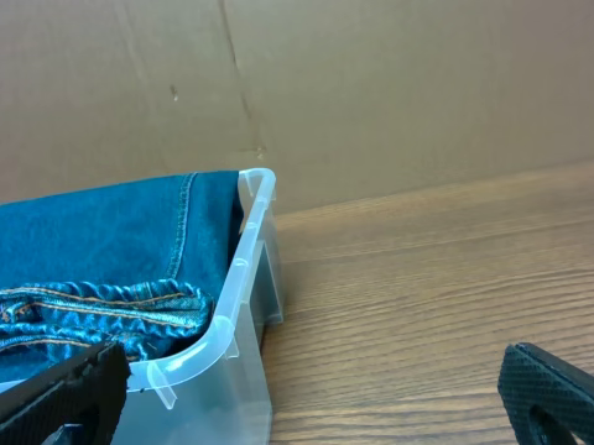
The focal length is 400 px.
Tell me which of the spot at pixel (12, 161) and the spot at pixel (441, 361) sits nearer to the lens.
A) the spot at pixel (441, 361) B) the spot at pixel (12, 161)
A) the spot at pixel (441, 361)
Tell me which of the spot at pixel (395, 276) and the spot at pixel (10, 152) sits nearer to the lens.
A) the spot at pixel (395, 276) B) the spot at pixel (10, 152)
A) the spot at pixel (395, 276)
Tell me which of the spot at pixel (208, 275) and the spot at pixel (378, 57) sits nearer to the lens.
A) the spot at pixel (208, 275) B) the spot at pixel (378, 57)
A) the spot at pixel (208, 275)
Is the gap between the camera and the spot at pixel (146, 247) smaller than 30 inches?
A) No B) Yes
B) Yes
Between the spot at pixel (146, 247) and the spot at pixel (208, 275), what's the distance?
A) 5.6 inches B) 18.1 inches C) 3.1 inches D) 10.1 inches
C) 3.1 inches
